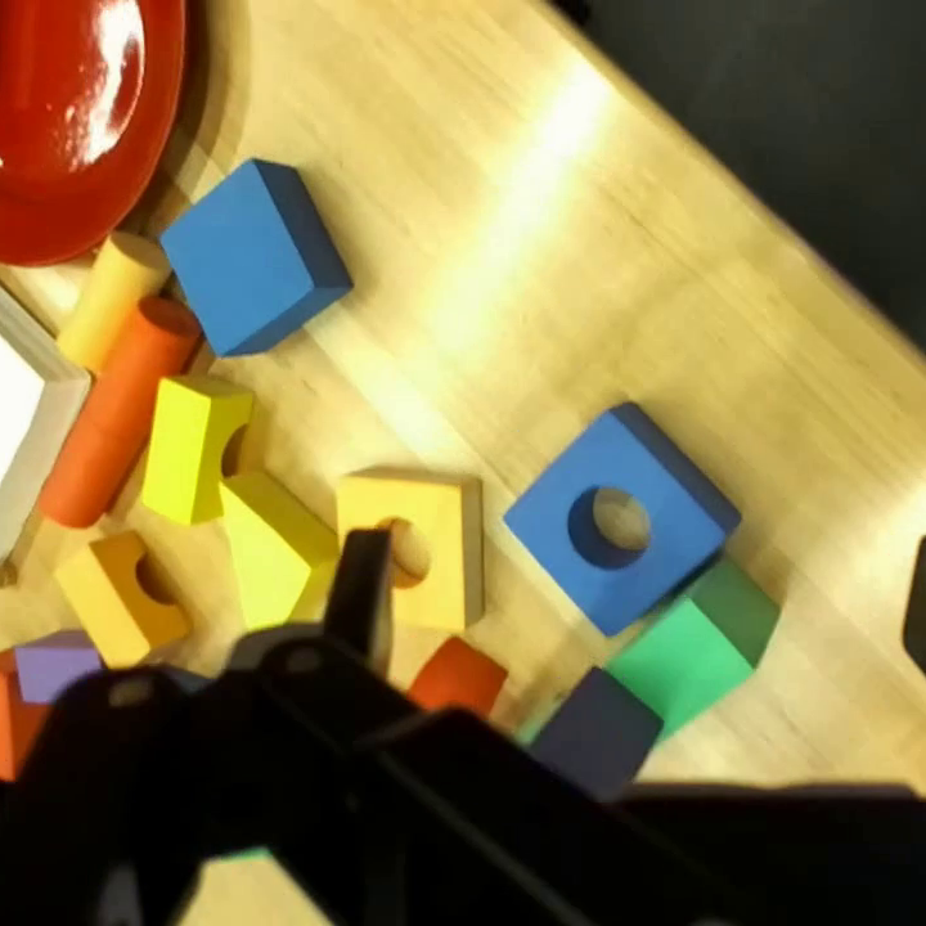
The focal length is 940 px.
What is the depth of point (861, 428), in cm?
40.7
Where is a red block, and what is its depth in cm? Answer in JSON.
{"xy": [458, 674], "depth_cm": 49.4}
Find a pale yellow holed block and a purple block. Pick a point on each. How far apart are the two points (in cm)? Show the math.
Pale yellow holed block: pixel (441, 533), depth ~ 47.6 cm
Purple block: pixel (599, 732), depth ~ 37.4 cm
Offset in the image plane ~ 9.8 cm
Depth offset = 47.6 - 37.4 = 10.2 cm
Distance = sqrt(offset in the image plane**2 + depth offset**2) = sqrt(9.8**2 + 10.2**2) = 14.1 cm
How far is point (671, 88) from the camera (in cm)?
139.7
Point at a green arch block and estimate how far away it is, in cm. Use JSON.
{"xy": [689, 655], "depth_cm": 37.5}
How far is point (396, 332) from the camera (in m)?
0.50
